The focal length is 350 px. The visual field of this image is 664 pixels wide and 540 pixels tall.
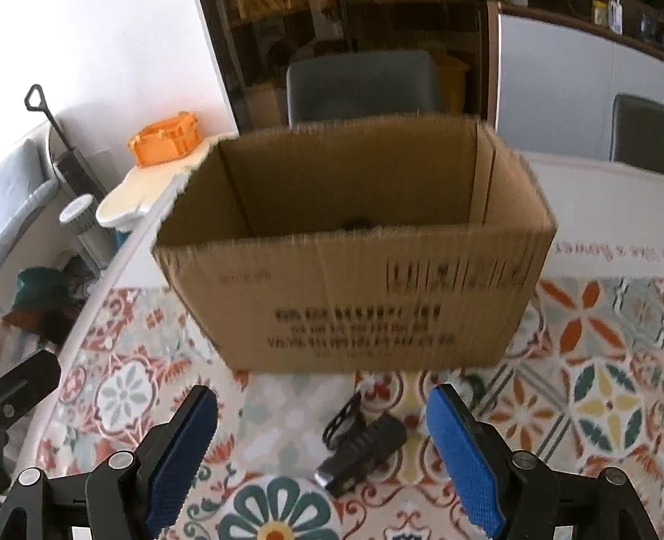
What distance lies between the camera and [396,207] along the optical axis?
322 millimetres

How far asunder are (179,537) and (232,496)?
5.9 cm

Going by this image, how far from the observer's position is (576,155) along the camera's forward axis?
877mm

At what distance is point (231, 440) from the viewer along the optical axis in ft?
0.810

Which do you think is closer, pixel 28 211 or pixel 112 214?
pixel 112 214

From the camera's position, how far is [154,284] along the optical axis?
15.68 inches

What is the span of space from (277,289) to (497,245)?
0.403 ft

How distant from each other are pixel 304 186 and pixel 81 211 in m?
1.319

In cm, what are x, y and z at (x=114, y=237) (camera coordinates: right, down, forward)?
(-96.5, -16.5, 133.6)

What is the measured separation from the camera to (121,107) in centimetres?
135.0

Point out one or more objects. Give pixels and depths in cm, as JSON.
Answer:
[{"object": "table", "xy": [598, 204], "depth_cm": 39.6}, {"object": "open cardboard box", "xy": [361, 301], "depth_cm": 20.2}, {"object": "dark chair", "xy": [361, 85], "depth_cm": 75.5}, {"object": "patterned cloth", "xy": [598, 361], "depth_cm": 24.1}]

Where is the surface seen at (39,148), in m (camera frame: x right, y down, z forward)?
(-1.624, -0.733, 1.350)

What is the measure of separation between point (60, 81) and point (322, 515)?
2108 millimetres

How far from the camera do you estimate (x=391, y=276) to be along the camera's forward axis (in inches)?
7.24

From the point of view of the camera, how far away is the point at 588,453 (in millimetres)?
188

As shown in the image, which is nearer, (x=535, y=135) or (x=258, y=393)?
(x=258, y=393)

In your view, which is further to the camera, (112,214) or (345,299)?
(112,214)

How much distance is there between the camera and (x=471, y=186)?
29.6 cm
